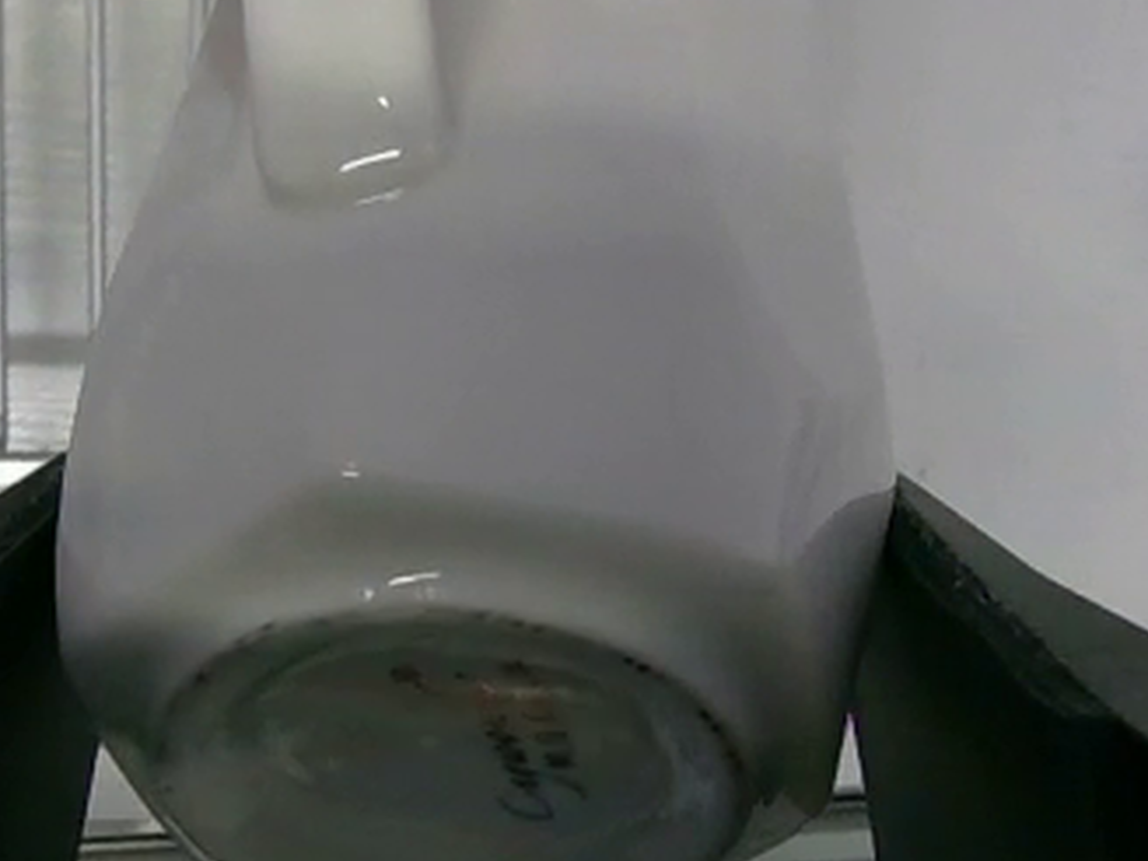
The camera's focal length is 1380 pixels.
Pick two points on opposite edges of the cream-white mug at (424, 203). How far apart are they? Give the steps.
Actual size ≈ 6.4 cm
Endpoints: (158, 168), (859, 261)
Apparent size = √((859 − 158)² + (261 − 168)²) = 707 px
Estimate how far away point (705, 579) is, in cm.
9.8
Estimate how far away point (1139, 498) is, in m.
0.469
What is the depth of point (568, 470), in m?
0.096
